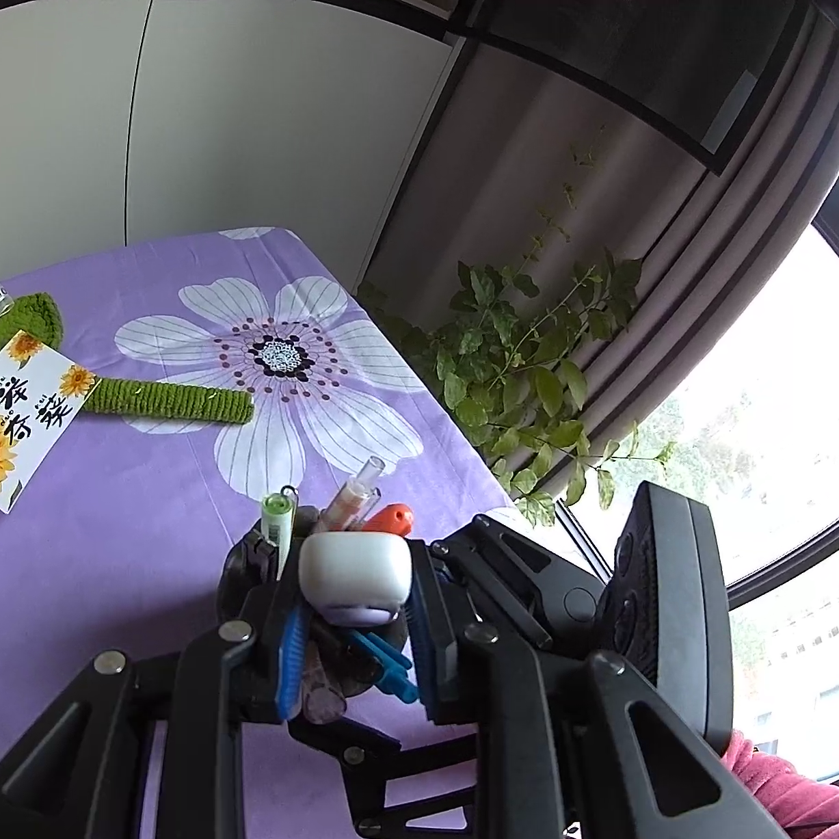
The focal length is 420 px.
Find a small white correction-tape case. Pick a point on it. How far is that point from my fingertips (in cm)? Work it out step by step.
Where the fingertips would meet: pixel (363, 556), depth ≈ 13.1 cm
Small white correction-tape case: pixel (355, 575), depth ≈ 9.4 cm
Ahead = object depth − fingertip depth = 9.4 − 13.1 = -3.7 cm
Right of the fingertips ≈ -0.2 cm
Down from the fingertips ≈ -0.5 cm
Distance = √(ahead² + right² + down²) = √((-3.7)² + (-0.2)² + (-0.5)²) = 3.7 cm
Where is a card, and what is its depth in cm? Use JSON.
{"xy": [33, 390], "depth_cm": 20.8}
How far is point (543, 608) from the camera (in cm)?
15.2
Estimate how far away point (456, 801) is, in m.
0.10
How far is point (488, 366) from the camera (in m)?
0.61
